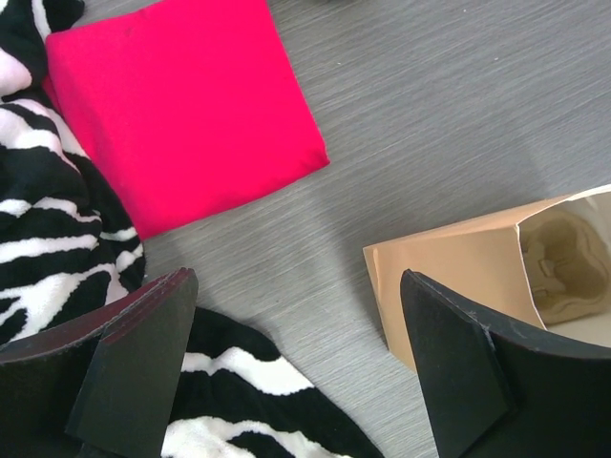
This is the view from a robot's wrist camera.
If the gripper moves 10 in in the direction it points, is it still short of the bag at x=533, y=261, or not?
no
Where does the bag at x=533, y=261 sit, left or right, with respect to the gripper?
right
